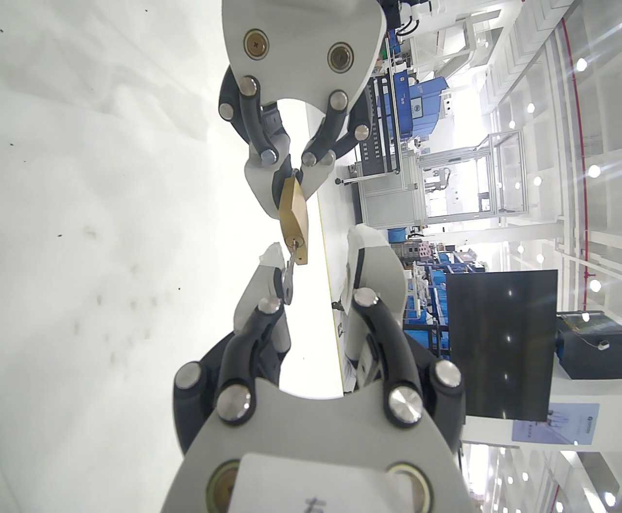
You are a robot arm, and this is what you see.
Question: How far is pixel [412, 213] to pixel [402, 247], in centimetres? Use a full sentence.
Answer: The vector from pixel [412, 213] to pixel [402, 247] has a length of 264.3 centimetres.

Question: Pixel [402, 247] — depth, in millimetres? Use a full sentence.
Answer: Pixel [402, 247] appears at a camera distance of 5420 millimetres.

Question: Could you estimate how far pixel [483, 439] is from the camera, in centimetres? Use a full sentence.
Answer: Pixel [483, 439] is at a depth of 245.9 centimetres.

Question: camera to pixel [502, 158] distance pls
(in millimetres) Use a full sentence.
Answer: The distance from the camera to pixel [502, 158] is 2832 millimetres.

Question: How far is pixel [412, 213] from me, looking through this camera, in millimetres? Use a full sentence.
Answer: Pixel [412, 213] sits 2958 millimetres from the camera.

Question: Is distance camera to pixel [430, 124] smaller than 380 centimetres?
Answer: No.

